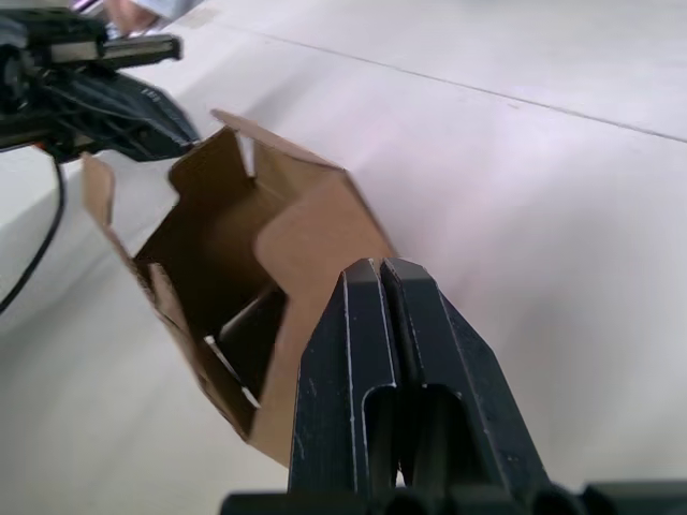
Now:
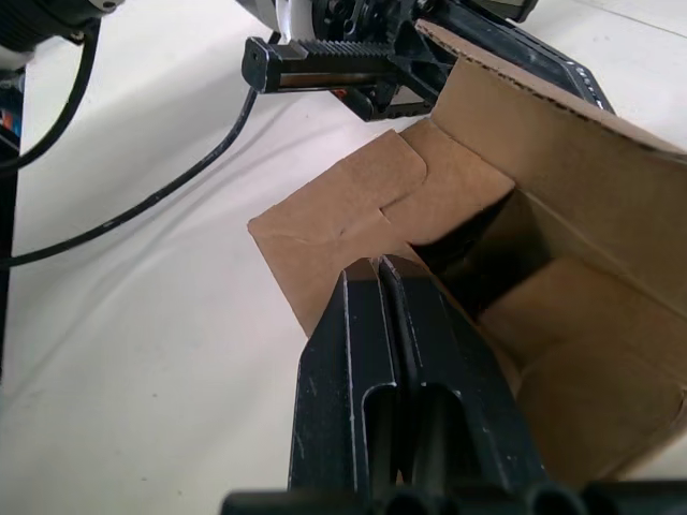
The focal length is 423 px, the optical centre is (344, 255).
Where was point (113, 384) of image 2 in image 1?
[60, 434]
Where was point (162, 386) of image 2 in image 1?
[100, 424]
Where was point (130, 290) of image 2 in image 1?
[69, 359]
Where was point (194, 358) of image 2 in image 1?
[124, 396]
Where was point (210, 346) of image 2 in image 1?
[136, 384]
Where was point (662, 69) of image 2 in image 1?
[437, 117]
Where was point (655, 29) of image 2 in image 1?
[433, 89]
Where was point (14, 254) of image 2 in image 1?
out of view
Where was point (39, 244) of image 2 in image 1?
out of view
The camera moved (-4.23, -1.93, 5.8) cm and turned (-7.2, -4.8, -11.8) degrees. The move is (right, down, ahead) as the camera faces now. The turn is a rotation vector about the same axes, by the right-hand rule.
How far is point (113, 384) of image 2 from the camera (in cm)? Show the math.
In image 1: (60, 434)
Lens distortion: small
Corrected for the turn = (60, 434) rotated by (7.2, 4.8, 11.8) degrees = (95, 315)
Disparity in y = 315 - 384 = -69 px
Pixels from centre = 315 - 255 = 60 px
Depth = (focal length · move down - pixels from centre · move ahead) / disparity = (423 · (-1.93) - 60 · 5.8) / (-69) = (-816.39 - 348) / (-69) = -1164.39 / (-69) = 16.9 cm
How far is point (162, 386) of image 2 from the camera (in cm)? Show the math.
In image 1: (100, 424)
Lens distortion: small
Corrected for the turn = (100, 424) rotated by (7.2, 4.8, 11.8) degrees = (130, 314)
Disparity in y = 314 - 386 = -72 px
Pixels from centre = 314 - 255 = 59 px
Depth = (focal length · move down - pixels from centre · move ahead) / disparity = (423 · (-1.93) - 59 · 5.8) / (-72) = (-816.39 - 342.2) / (-72) = -1158.59 / (-72) = 16.1 cm
